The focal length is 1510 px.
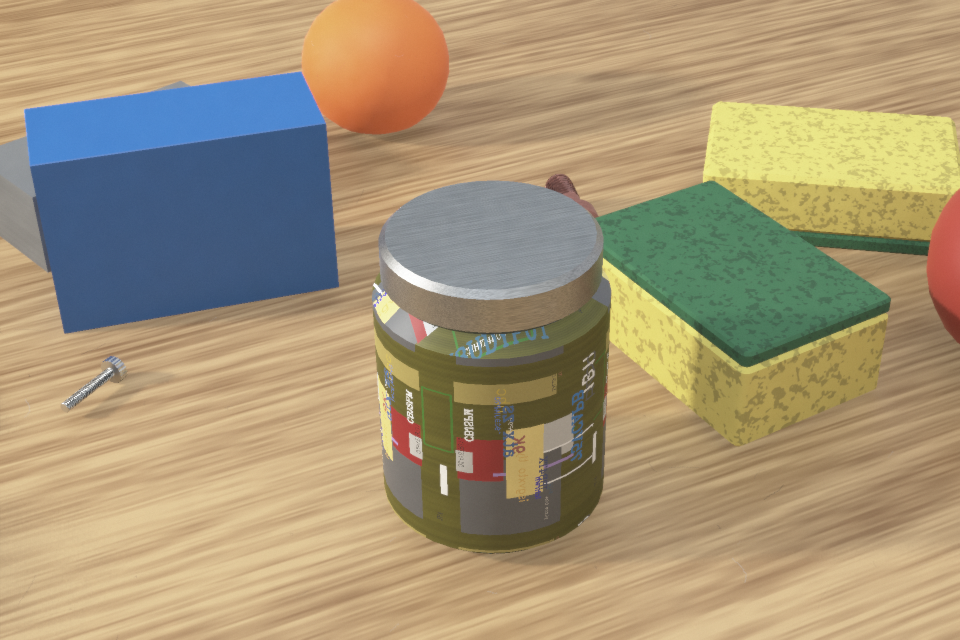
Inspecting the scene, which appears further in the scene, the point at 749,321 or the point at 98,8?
the point at 98,8

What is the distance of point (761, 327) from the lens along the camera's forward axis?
1.651ft

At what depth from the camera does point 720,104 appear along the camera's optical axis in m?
0.660

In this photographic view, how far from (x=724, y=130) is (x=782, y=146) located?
2.7cm

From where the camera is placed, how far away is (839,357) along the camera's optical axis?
51.7cm

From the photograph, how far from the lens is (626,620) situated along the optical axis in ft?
1.472

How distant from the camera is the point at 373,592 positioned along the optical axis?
1.509ft

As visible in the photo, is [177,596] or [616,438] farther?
[616,438]

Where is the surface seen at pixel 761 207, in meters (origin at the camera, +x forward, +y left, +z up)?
(0.615, -0.114, 0.046)

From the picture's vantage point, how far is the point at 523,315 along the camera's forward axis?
1.379ft

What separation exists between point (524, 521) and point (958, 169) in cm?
26.3

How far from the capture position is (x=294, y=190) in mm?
572

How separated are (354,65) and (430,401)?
27.1cm

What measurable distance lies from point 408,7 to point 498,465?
0.303 metres

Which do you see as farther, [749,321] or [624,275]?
[624,275]

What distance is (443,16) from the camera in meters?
0.825

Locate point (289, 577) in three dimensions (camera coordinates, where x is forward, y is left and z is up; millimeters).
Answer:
(466, 59, -79)
